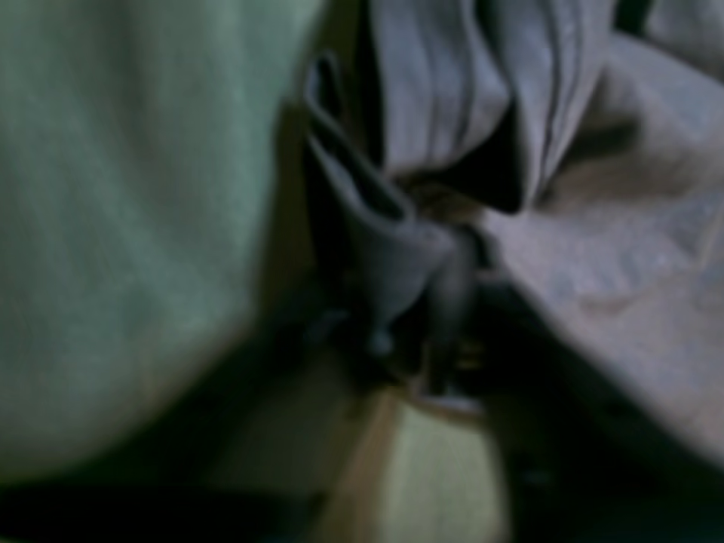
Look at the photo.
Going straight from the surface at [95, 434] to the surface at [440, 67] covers 4.8 inches.
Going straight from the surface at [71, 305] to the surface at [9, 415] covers 1.1 inches.
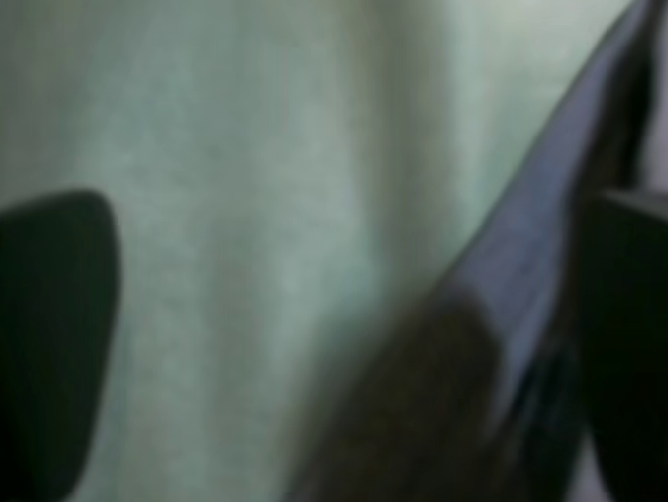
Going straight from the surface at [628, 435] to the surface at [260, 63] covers 4.0 inches.
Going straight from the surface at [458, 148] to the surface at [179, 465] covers 3.3 inches.
